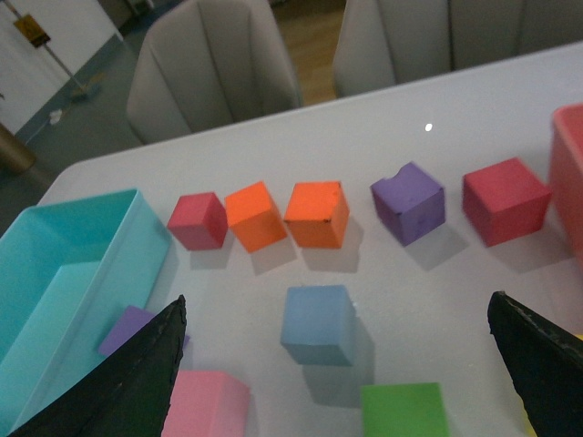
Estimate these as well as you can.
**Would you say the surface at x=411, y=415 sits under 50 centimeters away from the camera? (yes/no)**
Yes

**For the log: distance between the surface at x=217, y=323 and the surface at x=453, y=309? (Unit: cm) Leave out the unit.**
27.6

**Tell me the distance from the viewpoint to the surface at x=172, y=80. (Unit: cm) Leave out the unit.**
96.0

